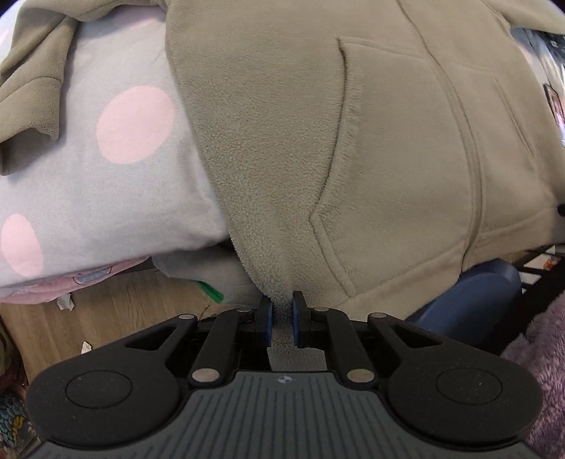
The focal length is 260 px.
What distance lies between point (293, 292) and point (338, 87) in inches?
4.73

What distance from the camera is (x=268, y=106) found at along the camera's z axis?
0.128 meters

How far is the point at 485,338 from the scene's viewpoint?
0.256 meters

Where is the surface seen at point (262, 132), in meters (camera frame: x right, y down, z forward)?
(-0.012, -0.052, 0.128)

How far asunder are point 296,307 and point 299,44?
0.496 ft

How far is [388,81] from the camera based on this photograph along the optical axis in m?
0.146

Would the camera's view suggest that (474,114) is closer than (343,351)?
No

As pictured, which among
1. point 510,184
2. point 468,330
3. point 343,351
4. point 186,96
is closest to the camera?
point 343,351

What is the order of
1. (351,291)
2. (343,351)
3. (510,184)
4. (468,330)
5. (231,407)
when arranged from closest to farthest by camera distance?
(231,407) → (343,351) → (351,291) → (510,184) → (468,330)

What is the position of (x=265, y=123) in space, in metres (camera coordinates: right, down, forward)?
(-0.011, -0.058, 0.128)

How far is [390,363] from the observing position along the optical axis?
0.072m

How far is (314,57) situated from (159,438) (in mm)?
183

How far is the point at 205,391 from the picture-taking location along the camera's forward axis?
5.4 cm

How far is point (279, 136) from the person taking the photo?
129 millimetres

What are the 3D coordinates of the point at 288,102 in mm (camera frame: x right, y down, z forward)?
(1, -71, 130)

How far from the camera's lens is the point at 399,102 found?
0.149 metres

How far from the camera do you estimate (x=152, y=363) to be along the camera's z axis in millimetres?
61

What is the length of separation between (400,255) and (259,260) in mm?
94

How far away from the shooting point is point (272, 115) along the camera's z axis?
5.06 inches

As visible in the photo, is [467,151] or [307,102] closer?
[307,102]

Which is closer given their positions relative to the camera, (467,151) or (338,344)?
(338,344)

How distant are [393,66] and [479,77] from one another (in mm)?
131

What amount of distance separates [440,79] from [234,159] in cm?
17.9
